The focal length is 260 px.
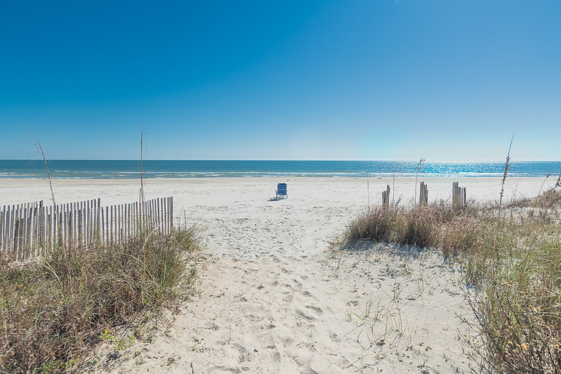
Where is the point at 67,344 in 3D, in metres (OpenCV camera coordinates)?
(-2.01, 1.48, 2.48)

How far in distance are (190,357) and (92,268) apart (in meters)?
1.75

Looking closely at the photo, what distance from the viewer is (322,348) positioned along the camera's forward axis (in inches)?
113

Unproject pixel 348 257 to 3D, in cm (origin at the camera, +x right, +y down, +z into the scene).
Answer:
(145, 148, 555)

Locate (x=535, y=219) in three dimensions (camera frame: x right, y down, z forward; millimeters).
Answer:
(6680, 853, 6902)

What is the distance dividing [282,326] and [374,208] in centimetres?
447

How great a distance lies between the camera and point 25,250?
15.2 ft

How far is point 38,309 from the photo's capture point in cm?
246

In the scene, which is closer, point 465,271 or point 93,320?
point 93,320

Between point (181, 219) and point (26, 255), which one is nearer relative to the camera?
point (26, 255)

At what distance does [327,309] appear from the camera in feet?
12.0

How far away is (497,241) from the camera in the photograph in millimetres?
4719

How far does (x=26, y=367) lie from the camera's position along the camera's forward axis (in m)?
2.14

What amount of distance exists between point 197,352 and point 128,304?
1070mm

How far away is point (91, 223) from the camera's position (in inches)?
196

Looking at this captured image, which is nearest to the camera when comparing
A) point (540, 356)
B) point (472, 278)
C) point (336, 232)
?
point (540, 356)

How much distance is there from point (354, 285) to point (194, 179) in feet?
95.9

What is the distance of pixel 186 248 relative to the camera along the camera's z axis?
17.7 ft

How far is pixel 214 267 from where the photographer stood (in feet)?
16.6

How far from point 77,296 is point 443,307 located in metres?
4.42

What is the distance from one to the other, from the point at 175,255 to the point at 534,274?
465 centimetres

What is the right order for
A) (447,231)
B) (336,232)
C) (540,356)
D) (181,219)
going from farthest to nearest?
(181,219) → (336,232) → (447,231) → (540,356)

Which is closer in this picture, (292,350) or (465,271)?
(292,350)
